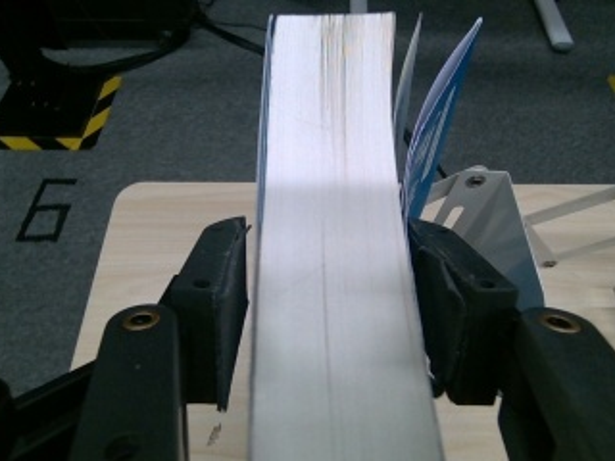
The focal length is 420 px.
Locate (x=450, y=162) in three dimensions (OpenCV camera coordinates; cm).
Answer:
(41.4, -19.8, 122.8)

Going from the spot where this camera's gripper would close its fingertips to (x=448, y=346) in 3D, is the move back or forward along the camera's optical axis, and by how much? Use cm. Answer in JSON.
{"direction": "back", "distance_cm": 3.3}

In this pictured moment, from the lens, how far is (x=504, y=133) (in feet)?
4.245

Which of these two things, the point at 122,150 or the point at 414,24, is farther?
the point at 414,24

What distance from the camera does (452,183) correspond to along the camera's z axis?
225 mm

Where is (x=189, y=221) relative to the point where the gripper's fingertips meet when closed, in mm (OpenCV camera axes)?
(-112, -15, 260)

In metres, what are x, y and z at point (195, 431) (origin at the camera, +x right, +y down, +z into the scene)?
(-0.078, 0.139, 0.283)

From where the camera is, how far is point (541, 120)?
133.3 cm

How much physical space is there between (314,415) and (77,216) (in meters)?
1.193

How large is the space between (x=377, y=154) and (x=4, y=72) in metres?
1.728

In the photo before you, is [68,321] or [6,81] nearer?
[68,321]

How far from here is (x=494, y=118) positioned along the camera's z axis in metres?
1.330

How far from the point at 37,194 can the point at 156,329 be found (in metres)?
1.279

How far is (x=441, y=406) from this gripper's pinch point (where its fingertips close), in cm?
23.9

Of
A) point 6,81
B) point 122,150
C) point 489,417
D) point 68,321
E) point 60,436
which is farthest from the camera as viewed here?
point 6,81

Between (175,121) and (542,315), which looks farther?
(175,121)

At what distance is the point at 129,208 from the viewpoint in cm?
37.8

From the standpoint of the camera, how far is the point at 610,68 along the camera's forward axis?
148.7 centimetres

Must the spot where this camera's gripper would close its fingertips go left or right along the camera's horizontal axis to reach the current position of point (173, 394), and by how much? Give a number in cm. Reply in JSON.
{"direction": "left", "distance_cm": 2.2}

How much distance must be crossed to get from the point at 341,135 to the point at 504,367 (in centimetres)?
5.9

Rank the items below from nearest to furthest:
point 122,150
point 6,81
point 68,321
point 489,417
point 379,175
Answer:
1. point 379,175
2. point 489,417
3. point 68,321
4. point 122,150
5. point 6,81

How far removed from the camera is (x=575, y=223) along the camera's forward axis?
39.1cm

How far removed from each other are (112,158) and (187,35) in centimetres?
59.0

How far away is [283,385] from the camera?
0.233ft

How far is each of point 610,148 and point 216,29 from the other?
1356 millimetres

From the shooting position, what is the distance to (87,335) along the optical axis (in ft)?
1.033

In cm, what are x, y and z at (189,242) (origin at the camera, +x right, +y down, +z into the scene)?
(-10.4, 1.1, 36.2)
